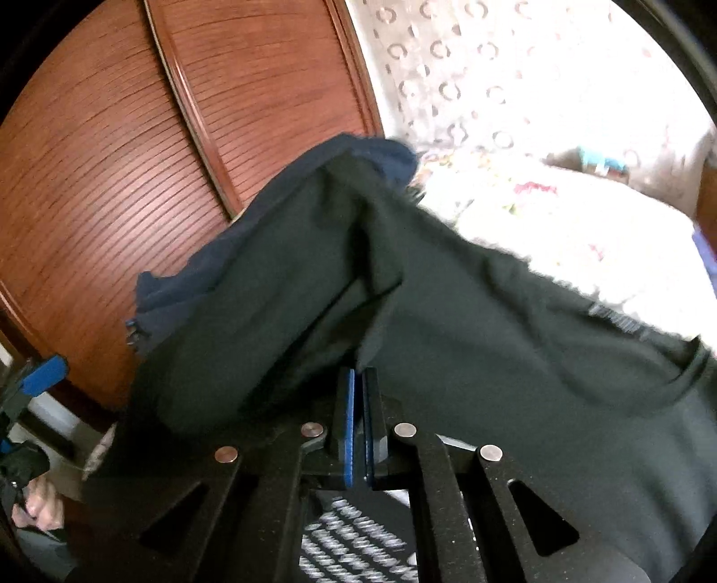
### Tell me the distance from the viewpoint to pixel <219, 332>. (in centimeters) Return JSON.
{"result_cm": 15.4}

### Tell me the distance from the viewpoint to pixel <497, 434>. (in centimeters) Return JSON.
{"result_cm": 12.1}

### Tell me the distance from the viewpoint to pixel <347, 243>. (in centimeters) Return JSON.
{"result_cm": 20.2}

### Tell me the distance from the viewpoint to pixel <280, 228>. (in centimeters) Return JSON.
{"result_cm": 19.9}

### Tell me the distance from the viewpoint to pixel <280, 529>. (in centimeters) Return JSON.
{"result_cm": 4.0}

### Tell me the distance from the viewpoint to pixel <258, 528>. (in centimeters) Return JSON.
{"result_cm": 3.8}

